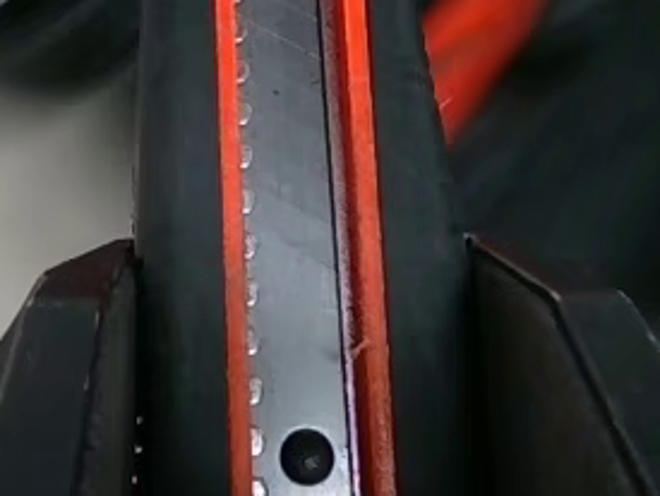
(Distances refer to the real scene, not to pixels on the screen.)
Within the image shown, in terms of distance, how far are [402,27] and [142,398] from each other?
49 millimetres

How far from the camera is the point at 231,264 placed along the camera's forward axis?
3.51 inches

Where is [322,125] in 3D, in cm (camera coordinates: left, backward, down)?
(0.1, -9.8, -1.3)

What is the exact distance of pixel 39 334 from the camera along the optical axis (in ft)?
0.232

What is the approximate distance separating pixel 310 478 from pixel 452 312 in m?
0.020

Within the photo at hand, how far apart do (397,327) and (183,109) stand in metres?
0.031

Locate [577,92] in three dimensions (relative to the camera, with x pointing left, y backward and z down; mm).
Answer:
(-55, -221, -36)

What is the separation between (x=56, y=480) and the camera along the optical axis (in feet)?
0.196

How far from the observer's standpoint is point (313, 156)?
0.316 ft

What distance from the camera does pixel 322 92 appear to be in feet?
0.328

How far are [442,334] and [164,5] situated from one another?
46 mm

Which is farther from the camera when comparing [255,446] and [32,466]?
[255,446]

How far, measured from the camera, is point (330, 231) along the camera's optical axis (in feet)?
0.304

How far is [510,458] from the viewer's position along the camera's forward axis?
0.266 feet

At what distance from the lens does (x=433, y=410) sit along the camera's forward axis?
0.086 m

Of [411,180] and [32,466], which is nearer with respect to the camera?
[32,466]

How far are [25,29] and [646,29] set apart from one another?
0.148 m

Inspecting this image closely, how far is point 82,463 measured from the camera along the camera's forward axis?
0.201 feet

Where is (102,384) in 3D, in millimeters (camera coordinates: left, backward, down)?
(17, -69, 10)

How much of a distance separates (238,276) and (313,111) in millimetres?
21
